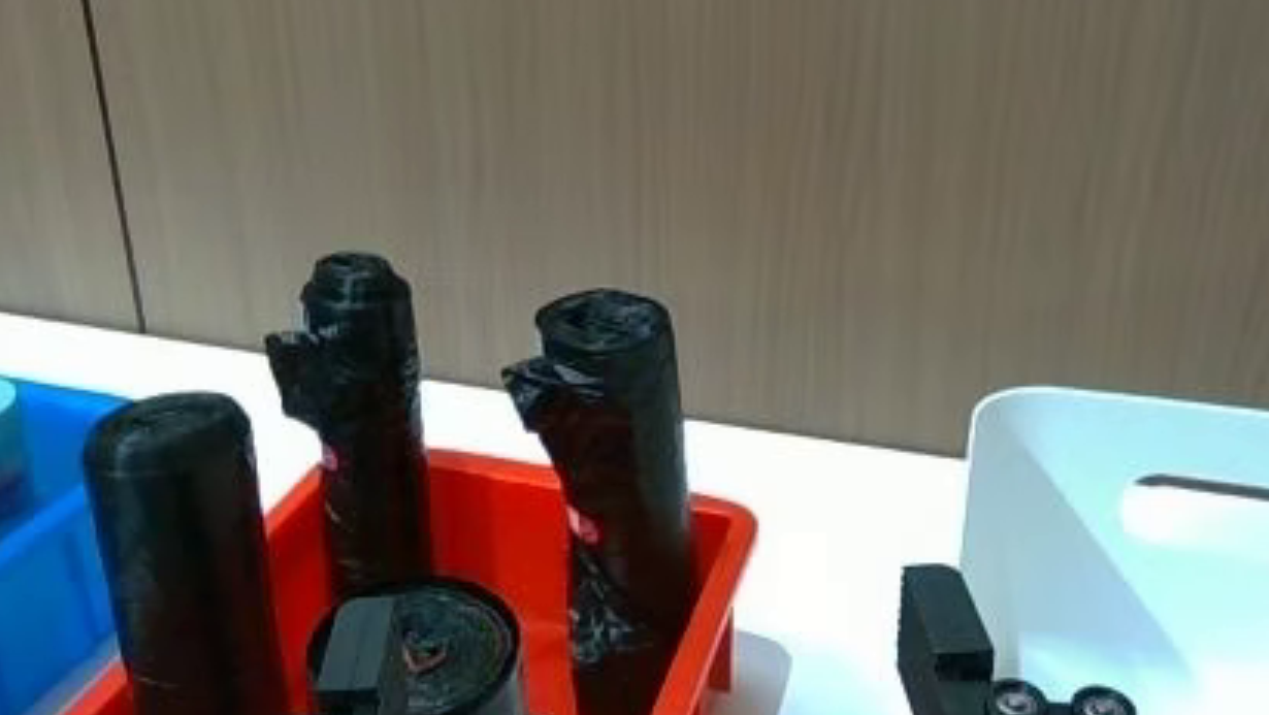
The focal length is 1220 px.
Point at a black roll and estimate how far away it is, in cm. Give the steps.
Position in the image: (171, 465)
Opposite edges: (123, 654), (273, 633)
Apparent size = √((273 - 123)² + (654 - 633)²) = 151 px
Real size ≈ 4.1 cm
Depth = focal length · real size / apparent size = 1220 · 4.1 / 151 = 33.1 cm
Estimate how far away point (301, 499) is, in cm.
46.2
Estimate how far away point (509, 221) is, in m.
0.656
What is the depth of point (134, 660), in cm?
34.4
